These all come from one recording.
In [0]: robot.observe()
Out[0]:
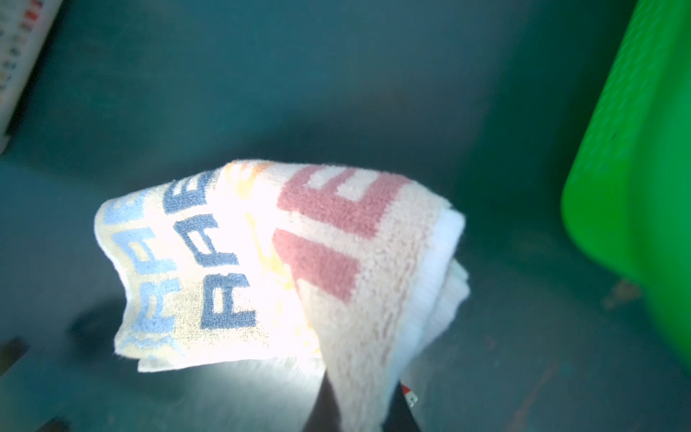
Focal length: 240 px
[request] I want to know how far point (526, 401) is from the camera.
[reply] 16cm
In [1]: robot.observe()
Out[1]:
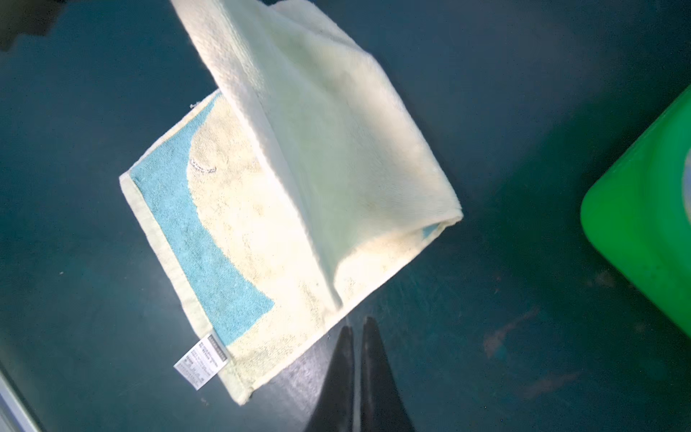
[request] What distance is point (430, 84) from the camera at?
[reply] 24cm
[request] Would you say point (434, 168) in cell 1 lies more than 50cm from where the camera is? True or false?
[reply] False
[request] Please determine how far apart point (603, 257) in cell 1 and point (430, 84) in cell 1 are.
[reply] 21cm
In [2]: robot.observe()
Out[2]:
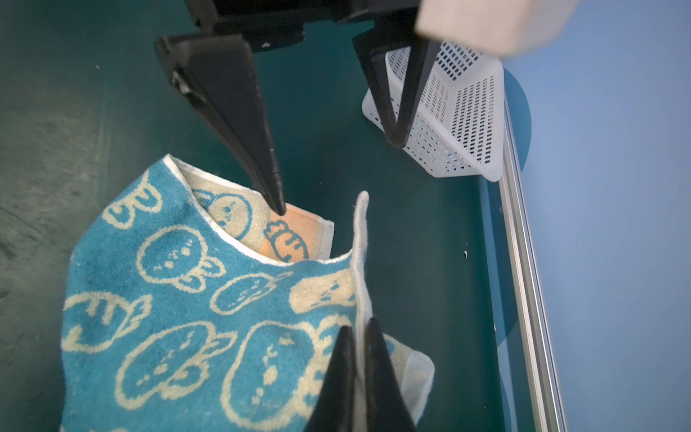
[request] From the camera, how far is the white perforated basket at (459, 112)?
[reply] 54cm
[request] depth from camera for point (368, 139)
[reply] 40cm
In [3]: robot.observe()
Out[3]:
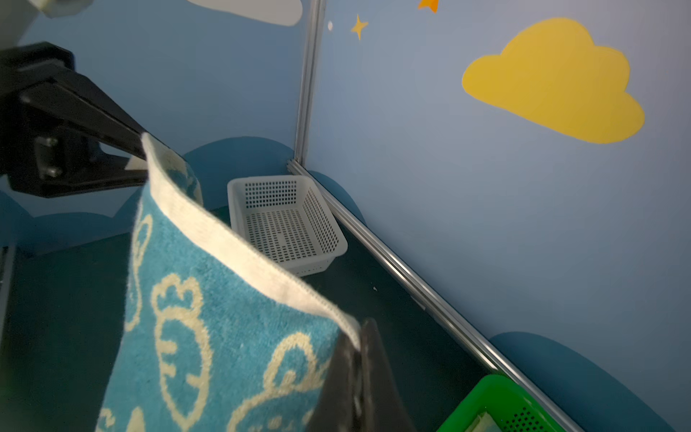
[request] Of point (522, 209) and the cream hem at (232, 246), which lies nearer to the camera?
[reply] The cream hem at (232, 246)
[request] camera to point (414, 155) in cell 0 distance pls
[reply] 17cm
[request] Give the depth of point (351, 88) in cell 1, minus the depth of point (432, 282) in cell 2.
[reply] -17cm
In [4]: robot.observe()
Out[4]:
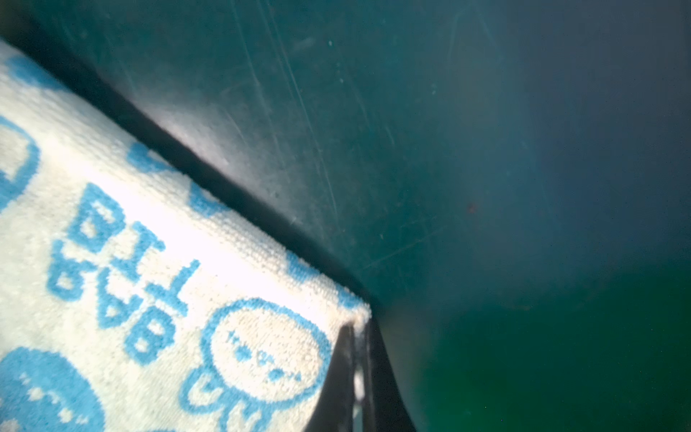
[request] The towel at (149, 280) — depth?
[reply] 9cm
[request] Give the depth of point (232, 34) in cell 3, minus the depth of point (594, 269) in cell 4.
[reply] 54cm
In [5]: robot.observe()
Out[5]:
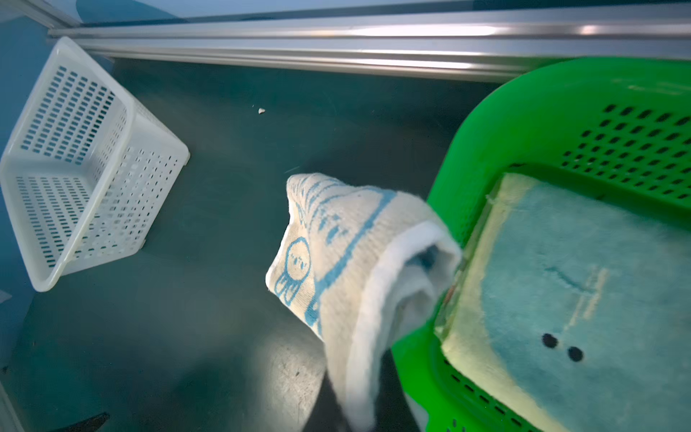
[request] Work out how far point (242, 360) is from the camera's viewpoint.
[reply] 30cm
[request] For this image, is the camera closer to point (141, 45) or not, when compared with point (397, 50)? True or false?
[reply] False
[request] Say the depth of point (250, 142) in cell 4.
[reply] 9cm
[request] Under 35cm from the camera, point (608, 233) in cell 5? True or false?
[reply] True
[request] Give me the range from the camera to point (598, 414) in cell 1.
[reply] 19cm
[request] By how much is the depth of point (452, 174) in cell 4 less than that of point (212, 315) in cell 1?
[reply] 14cm
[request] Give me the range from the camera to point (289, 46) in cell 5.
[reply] 24cm
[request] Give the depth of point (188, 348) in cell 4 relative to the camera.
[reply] 9cm
